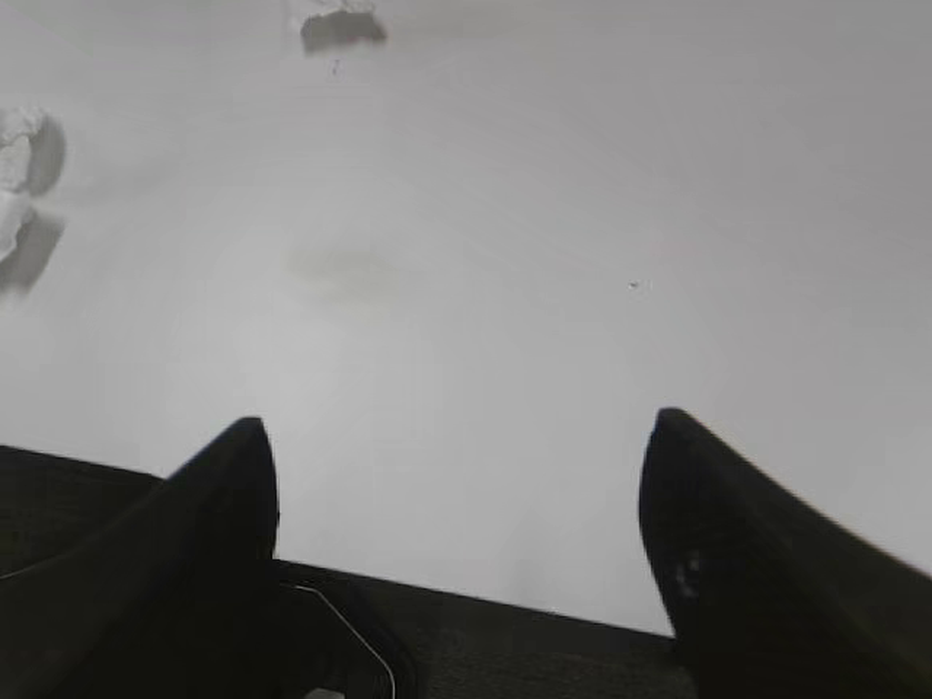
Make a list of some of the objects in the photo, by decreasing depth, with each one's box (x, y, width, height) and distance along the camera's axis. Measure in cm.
crumpled white tissue: [0, 106, 45, 86]; 34.3 cm
crumpled white tissue: [0, 191, 33, 71]; 33.1 cm

